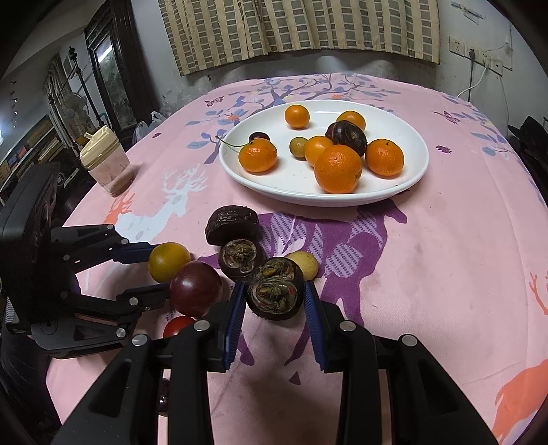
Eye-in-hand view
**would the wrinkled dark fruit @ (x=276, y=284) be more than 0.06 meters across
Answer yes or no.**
No

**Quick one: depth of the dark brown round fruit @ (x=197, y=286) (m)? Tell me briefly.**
The dark brown round fruit @ (x=197, y=286) lies at roughly 0.13 meters from the camera.

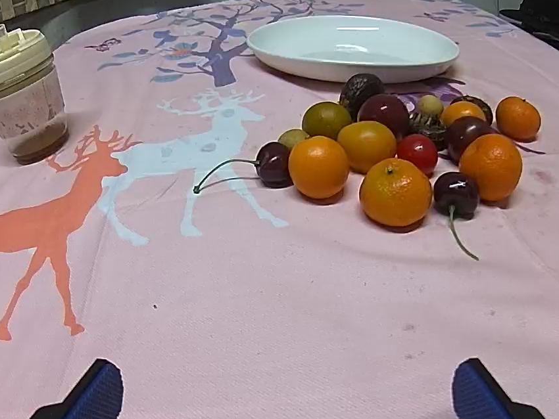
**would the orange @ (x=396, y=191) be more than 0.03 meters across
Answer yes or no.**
Yes

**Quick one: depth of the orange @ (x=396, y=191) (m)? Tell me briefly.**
The orange @ (x=396, y=191) lies at roughly 0.22 meters from the camera.

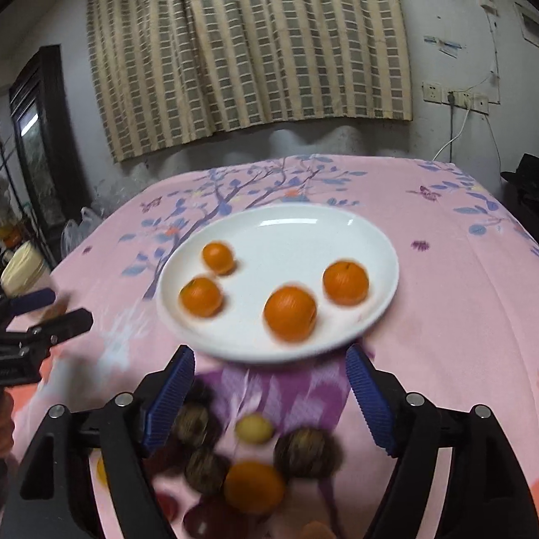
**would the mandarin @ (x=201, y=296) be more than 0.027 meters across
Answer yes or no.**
Yes

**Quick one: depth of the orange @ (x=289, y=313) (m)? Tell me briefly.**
The orange @ (x=289, y=313) lies at roughly 0.19 meters from the camera.

